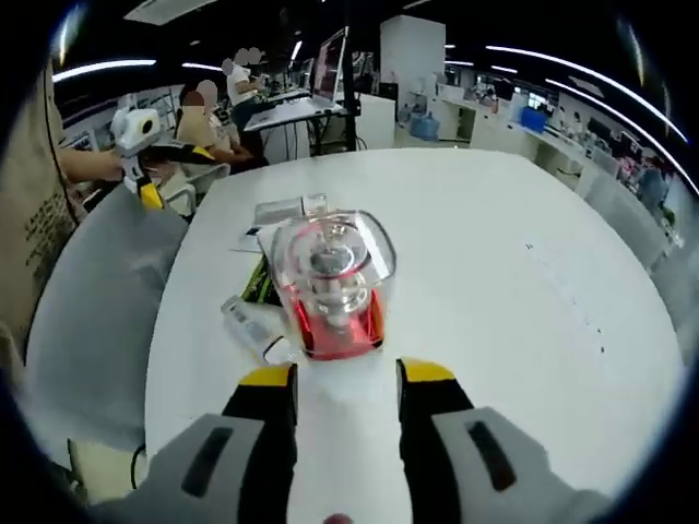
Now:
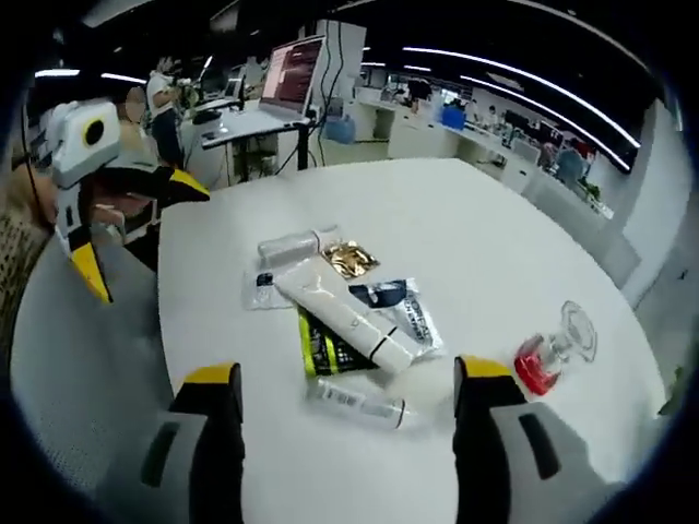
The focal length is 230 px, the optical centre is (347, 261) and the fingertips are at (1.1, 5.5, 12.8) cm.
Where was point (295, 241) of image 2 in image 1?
[286, 205]
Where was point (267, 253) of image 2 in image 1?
[258, 212]
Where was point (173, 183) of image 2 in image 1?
[194, 154]
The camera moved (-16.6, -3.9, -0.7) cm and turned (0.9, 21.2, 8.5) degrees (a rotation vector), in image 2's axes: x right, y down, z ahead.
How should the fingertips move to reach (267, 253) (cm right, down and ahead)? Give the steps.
Same point in image 1: (258, 212)
Lens distortion: small
Without the rotation = (258, 212) rotated by (-0.9, -21.2, -8.5) degrees = (129, 228)
Disparity in x = 129 − 267 = -138 px
Pixels from centre = 129 − 347 = -218 px
Depth = (focal length × move right − pixels from centre × move ahead) ÷ disparity = (230 × (-16.6) − (-218) × (-0.7)) ÷ (-138) = (-3818 − 152.6) ÷ (-138) = -3970.6 ÷ (-138) = 28.8 cm
Right of the camera ≈ -10.5 cm
Down from the camera ≈ -1.0 cm
From the fingertips = (right, down, depth) − fingertips = (-10.5, -1.0, 28.8) − (1.1, 5.5, 12.8) = (-11.6, -6.5, 16.0) cm
Between the fingers? no
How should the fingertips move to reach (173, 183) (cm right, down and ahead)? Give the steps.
Same point in image 1: (194, 154)
Lens distortion: too large to triangulate
Estimated depth ≈ 16.5 cm
Right of the camera ≈ -16.8 cm
Down from the camera ≈ -7.5 cm
From the fingertips = (right, down, depth) − fingertips = (-16.8, -7.5, 16.5) − (1.1, 5.5, 12.8) = (-17.9, -13.0, 3.7) cm
Between the fingers? no
